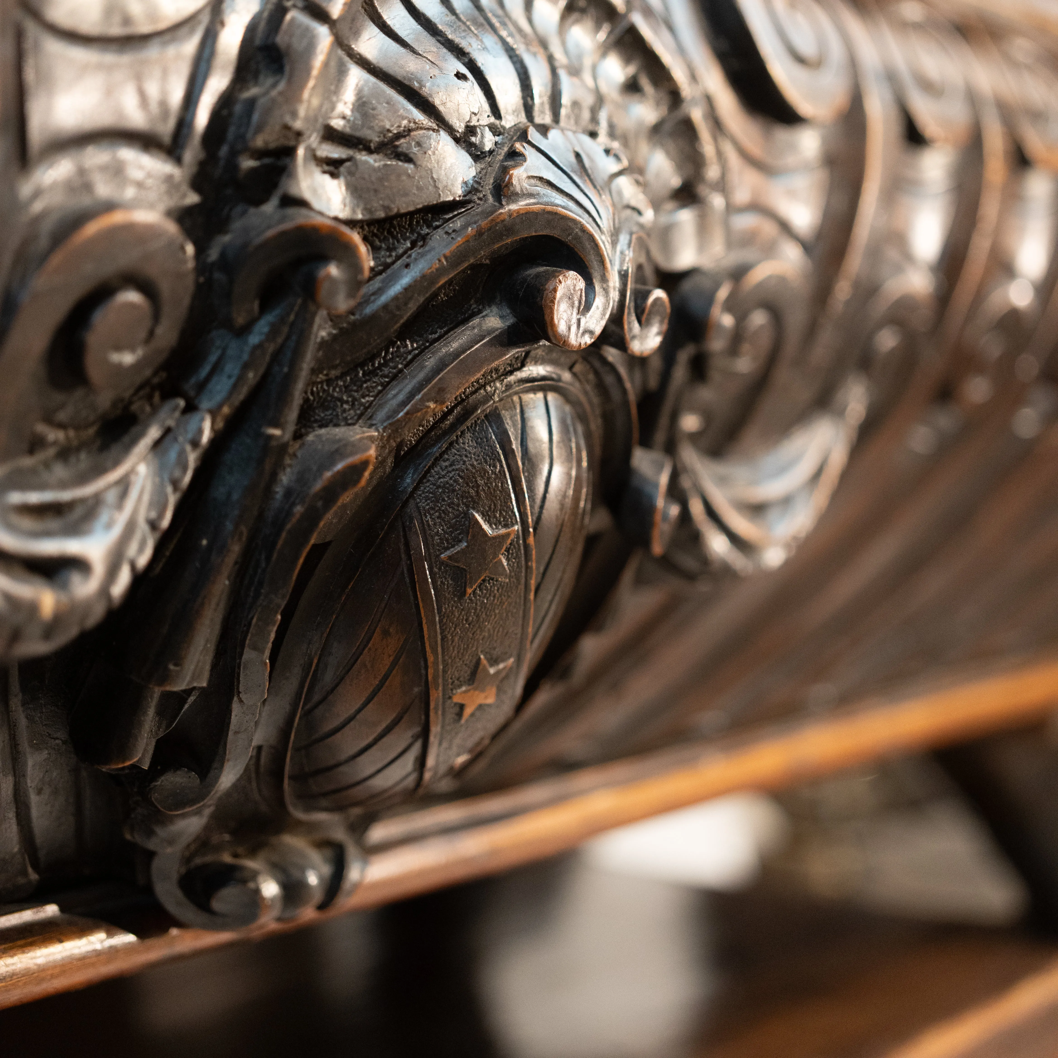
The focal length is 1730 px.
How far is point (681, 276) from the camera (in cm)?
38.5
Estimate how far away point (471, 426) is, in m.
0.32
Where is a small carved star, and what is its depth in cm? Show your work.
Position in the image: (482, 552)
Endpoints: (467, 594), (491, 529)
Size in the image = sqrt((491 - 467)^2 + (594 - 529)^2) = 69 px
Physical size: about 1.3 cm
Depth = focal length * physical size / size in the image = 1730 * 1.3 / 69 = 32.6 cm
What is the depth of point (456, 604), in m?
0.33
